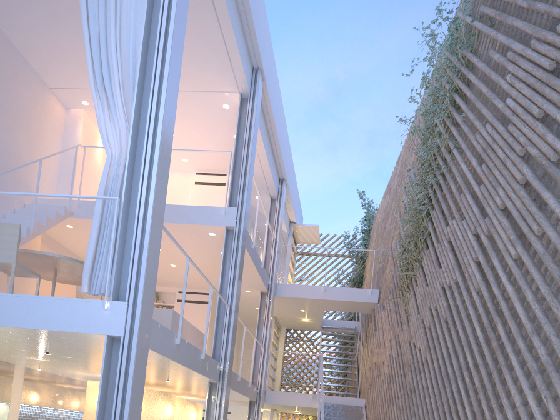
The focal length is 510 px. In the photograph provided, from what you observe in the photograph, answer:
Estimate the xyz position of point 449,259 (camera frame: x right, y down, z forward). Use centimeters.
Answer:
(105, 29, 330)

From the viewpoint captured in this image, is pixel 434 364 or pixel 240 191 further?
pixel 240 191

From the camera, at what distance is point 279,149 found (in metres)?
6.26

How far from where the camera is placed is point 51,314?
2.48 meters

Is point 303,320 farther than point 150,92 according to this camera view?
Yes

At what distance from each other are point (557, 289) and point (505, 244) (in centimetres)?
47

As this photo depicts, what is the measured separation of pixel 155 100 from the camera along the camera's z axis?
2866 millimetres

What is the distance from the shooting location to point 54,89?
5.37 metres

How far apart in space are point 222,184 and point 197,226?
5.46ft

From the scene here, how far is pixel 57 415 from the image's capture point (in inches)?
199

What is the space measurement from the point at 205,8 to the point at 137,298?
99.2 inches

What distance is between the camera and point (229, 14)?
439cm

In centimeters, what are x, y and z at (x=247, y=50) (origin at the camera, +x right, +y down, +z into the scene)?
(-26, -119, 496)

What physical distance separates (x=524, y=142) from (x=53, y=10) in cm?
355

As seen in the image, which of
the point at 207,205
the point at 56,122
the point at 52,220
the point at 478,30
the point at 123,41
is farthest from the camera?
the point at 207,205

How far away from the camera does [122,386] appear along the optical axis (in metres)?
2.29

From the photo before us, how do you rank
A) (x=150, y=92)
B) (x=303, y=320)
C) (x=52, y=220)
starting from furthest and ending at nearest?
(x=303, y=320) → (x=52, y=220) → (x=150, y=92)

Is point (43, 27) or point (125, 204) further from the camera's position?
point (43, 27)

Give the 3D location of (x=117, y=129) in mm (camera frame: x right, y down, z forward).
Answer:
(-823, -370, 2964)

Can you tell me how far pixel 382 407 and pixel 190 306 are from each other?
2.85 m

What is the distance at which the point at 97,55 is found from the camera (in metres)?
3.14

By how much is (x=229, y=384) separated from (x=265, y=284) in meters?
2.11

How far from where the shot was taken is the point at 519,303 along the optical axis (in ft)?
6.95
